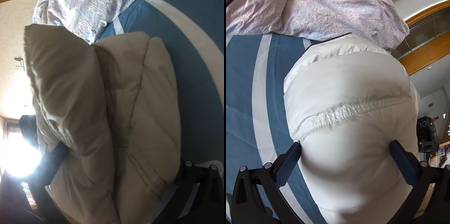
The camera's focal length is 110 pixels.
Looking at this photo, what's the depth of the point at x=308, y=168?
a. 0.10 metres
b. 0.18 metres
a
Give me the depth of the point at x=284, y=179.
a. 0.02 metres
b. 0.07 metres
c. 0.04 metres
b
What's the camera depth reading for the point at x=433, y=94?
a. 4.68 metres
b. 3.04 metres
b
From the camera, how far is the point at x=334, y=155?
a. 0.04 metres
b. 0.09 metres
b
How much distance separates the camera from the point at x=303, y=50?
a. 0.62 metres
b. 0.25 metres
c. 0.39 metres
d. 0.16 metres
b
